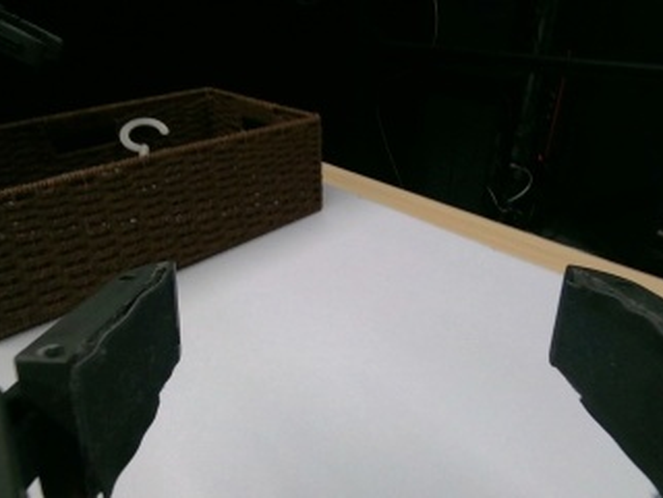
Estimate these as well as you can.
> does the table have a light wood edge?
yes, a pale wooden strip runs along its far edge.
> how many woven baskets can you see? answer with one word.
one
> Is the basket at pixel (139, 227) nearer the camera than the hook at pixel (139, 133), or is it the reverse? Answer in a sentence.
Between the basket at pixel (139, 227) and the hook at pixel (139, 133), the lens is nearest to the basket.
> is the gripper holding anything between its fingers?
no, it's empty.
